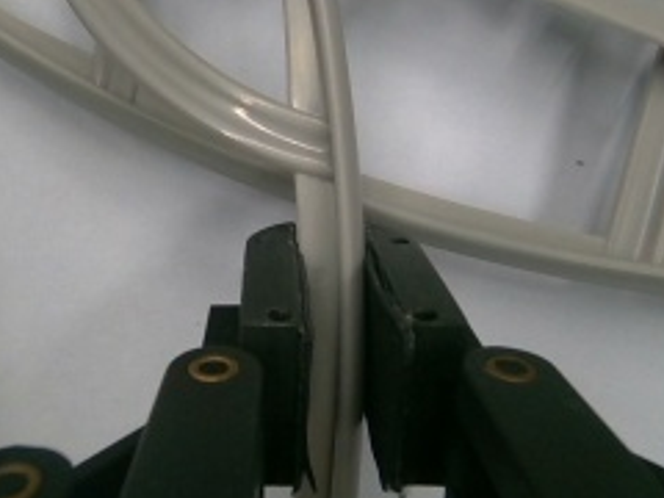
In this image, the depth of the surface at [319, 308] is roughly 9.0 cm.
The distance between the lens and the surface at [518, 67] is 13.5 cm.
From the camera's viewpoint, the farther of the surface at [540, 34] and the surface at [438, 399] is the surface at [540, 34].
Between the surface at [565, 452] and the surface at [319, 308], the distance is 4.0 cm.
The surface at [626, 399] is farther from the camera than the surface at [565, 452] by 6.3 cm.
